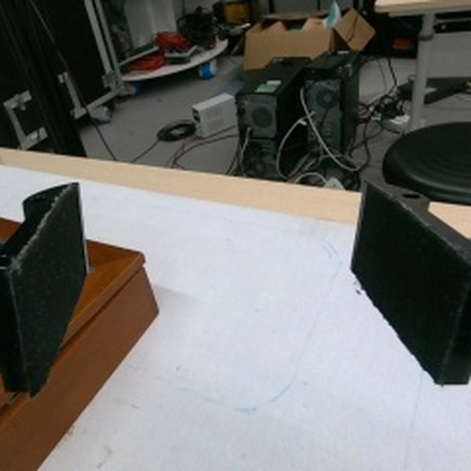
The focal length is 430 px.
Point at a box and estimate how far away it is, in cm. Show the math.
Pixel: (291, 34)
Edge pixels: (246, 45), (366, 23)
Size in pixels = √((366 − 246)² + (45 − 23)²) = 122 px
Real size ≈ 67.1 cm
Distance = focal length × real size / size in pixels = 430 × 67.1 / 122 = 236.5 cm
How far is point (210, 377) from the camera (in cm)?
29.1
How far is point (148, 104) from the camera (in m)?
2.631
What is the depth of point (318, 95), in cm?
159.8
